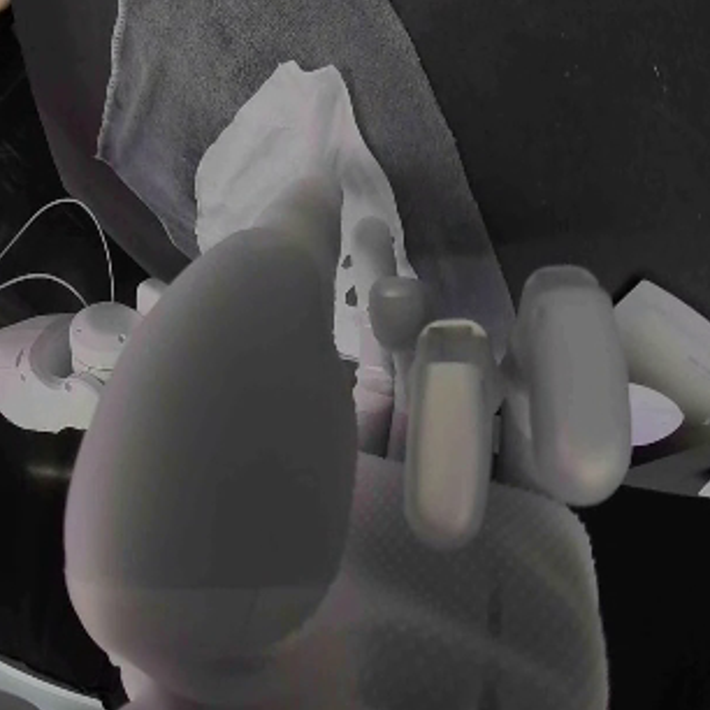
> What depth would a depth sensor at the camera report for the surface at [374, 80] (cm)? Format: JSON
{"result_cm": 10.7}
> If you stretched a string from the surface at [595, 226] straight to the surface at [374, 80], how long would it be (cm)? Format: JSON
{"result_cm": 10.9}
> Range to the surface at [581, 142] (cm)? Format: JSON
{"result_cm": 9.2}
